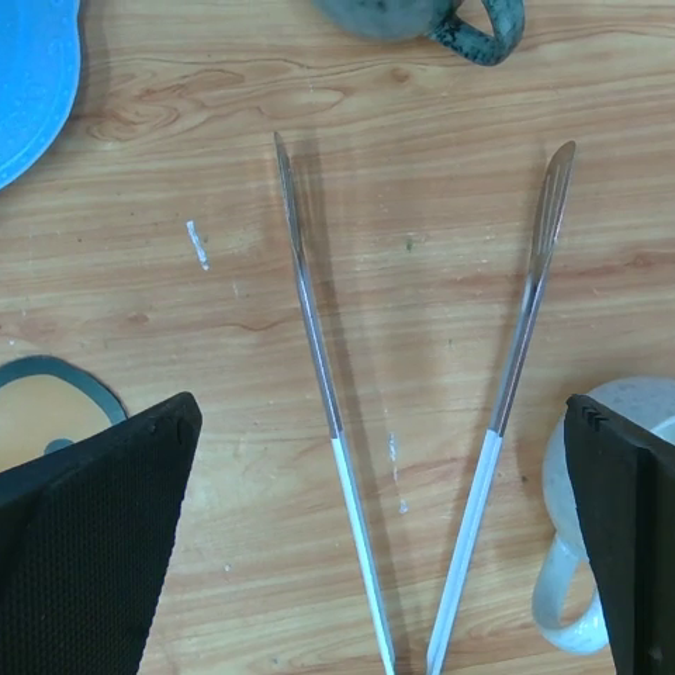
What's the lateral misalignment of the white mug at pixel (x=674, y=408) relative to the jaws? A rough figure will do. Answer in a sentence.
I need to move sideways to line up with the white mug at pixel (x=674, y=408), and the move is 0.11 m to the right.
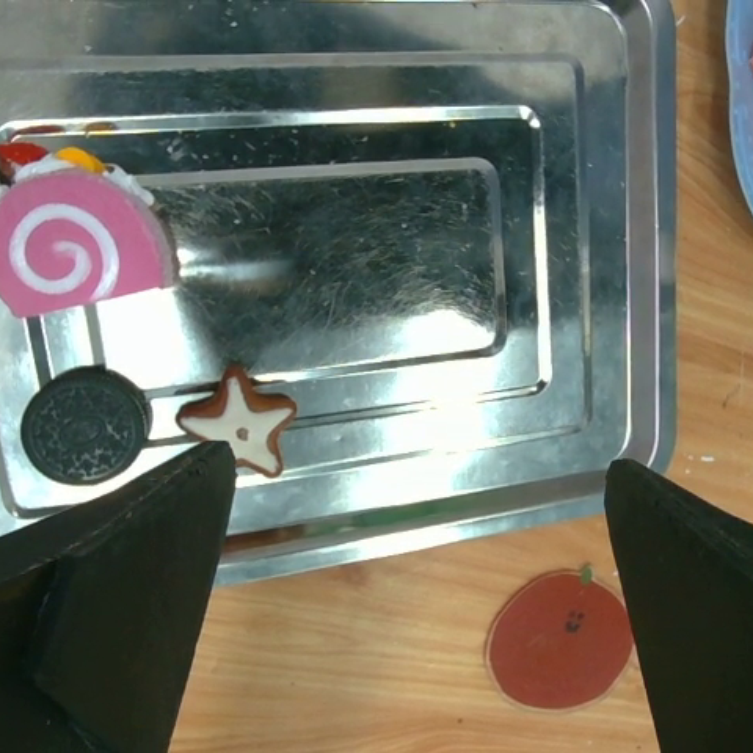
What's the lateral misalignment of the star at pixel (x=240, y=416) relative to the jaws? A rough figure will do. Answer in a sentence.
I need to move sideways to line up with the star at pixel (x=240, y=416), and the move is 0.08 m to the left.
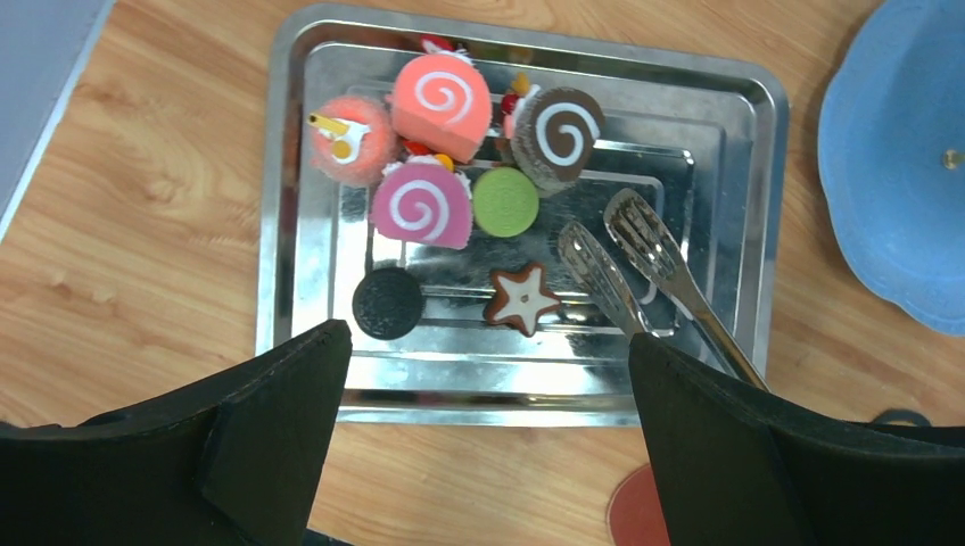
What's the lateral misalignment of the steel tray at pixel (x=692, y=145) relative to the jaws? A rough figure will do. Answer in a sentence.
I need to move sideways to line up with the steel tray at pixel (x=692, y=145), and the move is 0.14 m to the right.
